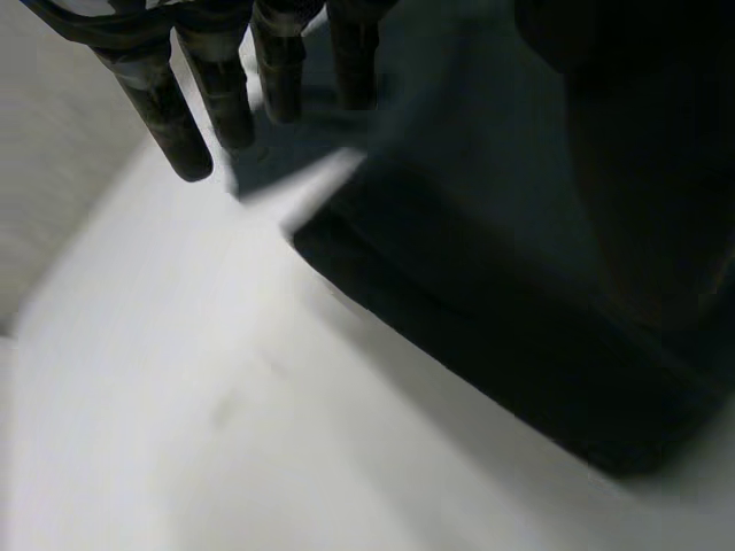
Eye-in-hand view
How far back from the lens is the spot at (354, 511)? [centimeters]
around 21.6 cm

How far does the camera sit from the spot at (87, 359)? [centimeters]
around 46.4 cm

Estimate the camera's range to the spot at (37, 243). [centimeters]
around 67.9 cm

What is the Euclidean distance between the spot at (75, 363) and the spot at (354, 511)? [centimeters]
around 40.7 cm

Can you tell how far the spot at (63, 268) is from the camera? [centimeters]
around 68.0 cm

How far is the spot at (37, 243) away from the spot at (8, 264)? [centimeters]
around 4.9 cm

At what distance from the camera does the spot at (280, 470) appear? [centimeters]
around 24.9 cm

